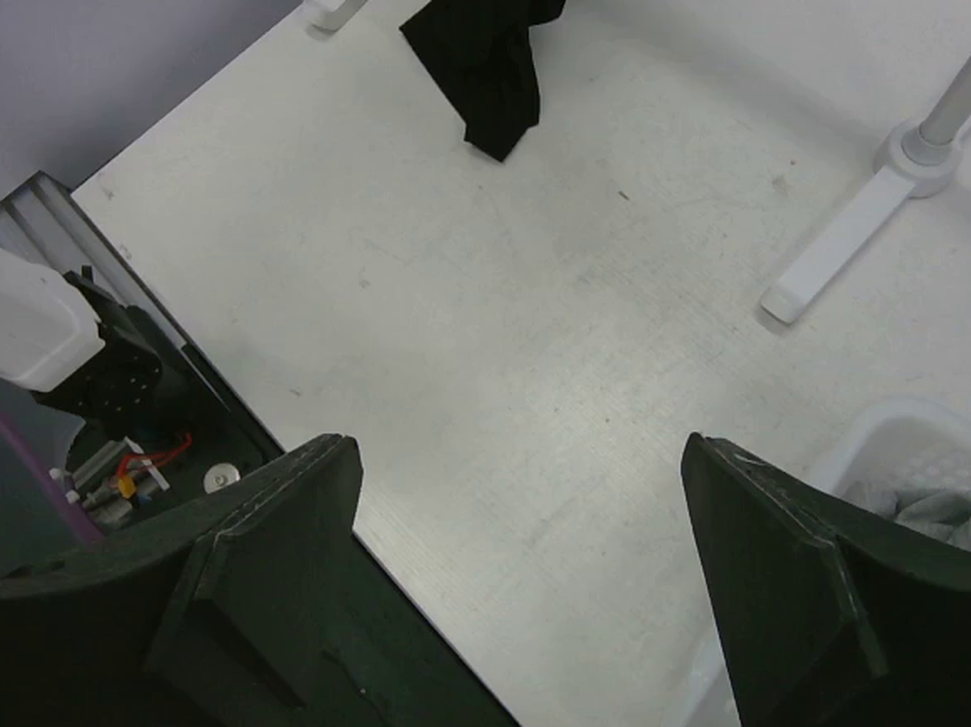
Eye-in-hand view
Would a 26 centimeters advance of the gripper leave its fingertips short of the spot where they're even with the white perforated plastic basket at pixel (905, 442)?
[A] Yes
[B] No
[B] No
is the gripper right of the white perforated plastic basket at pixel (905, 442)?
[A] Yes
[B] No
[B] No
